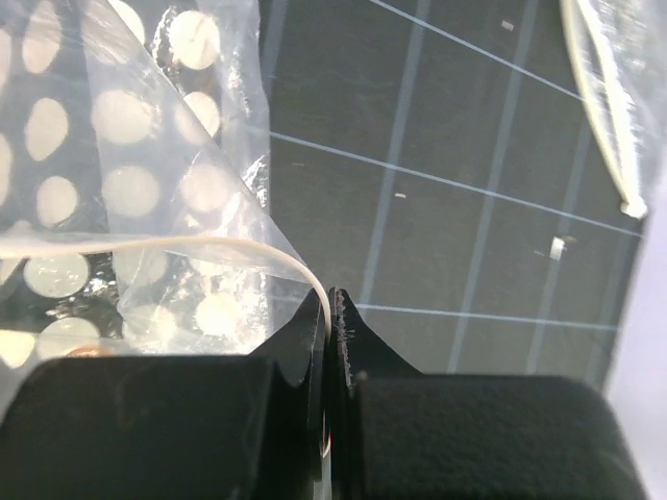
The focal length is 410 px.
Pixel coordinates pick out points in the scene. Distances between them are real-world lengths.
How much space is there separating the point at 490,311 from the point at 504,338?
0.036m

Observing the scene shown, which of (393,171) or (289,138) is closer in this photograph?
(289,138)

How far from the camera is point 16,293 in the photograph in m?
0.230

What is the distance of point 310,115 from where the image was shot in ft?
0.904

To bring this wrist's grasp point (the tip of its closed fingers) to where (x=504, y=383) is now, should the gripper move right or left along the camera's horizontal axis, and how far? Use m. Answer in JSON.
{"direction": "right", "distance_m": 0.017}

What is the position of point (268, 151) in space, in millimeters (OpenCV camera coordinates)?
(-44, -64, 267)

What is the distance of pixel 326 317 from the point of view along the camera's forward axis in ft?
0.368

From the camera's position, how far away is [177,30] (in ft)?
0.764

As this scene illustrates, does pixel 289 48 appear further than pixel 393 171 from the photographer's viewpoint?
No

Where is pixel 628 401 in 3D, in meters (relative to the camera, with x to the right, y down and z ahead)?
(0.348, 0.180, 0.478)

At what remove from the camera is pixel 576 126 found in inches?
15.17

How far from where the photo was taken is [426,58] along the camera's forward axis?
1.006ft

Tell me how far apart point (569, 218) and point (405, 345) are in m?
0.214

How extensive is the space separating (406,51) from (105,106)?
0.676ft

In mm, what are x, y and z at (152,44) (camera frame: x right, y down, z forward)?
(-104, -117, 230)

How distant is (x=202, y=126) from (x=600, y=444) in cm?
25.5

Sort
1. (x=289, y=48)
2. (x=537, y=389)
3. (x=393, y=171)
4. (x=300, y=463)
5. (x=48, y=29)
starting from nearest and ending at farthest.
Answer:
(x=537, y=389), (x=300, y=463), (x=48, y=29), (x=289, y=48), (x=393, y=171)

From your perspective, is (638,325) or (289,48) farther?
(638,325)

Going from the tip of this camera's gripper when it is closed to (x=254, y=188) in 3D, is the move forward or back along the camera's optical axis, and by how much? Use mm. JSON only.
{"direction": "forward", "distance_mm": 116}

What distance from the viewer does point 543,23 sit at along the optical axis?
1.144 feet

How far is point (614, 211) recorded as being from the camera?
42.8 centimetres

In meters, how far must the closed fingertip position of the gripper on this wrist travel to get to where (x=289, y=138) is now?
0.156

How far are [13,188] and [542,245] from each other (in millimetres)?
413

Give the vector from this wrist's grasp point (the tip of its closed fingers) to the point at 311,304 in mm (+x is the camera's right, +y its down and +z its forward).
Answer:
(-4, -1, -26)

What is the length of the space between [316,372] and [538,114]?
369 mm

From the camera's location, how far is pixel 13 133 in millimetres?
215

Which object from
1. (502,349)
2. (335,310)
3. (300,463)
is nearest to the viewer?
(300,463)
